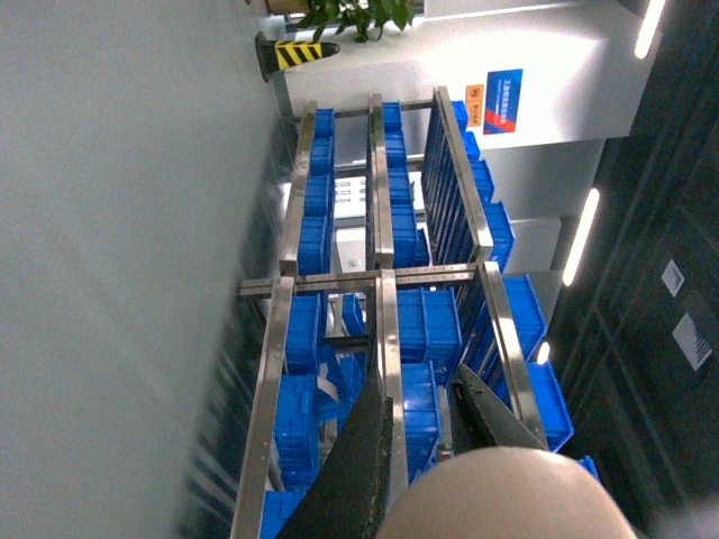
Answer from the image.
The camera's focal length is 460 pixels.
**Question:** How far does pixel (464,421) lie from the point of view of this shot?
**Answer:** Maybe 0.091 meters.

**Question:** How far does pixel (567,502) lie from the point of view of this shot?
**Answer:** Maybe 0.068 meters.

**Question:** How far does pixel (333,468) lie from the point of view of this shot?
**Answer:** Maybe 0.079 meters.

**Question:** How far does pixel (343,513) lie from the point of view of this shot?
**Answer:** Maybe 0.074 meters.

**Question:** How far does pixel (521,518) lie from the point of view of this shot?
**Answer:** Maybe 0.069 meters.

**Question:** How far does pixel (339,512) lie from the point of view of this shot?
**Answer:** Maybe 0.074 meters.

